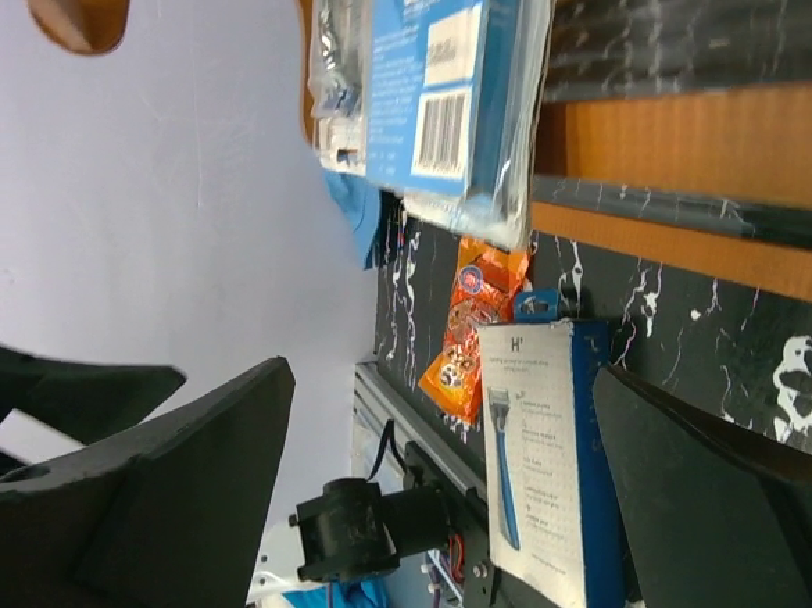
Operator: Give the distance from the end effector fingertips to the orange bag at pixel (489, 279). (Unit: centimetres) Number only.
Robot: 30.3
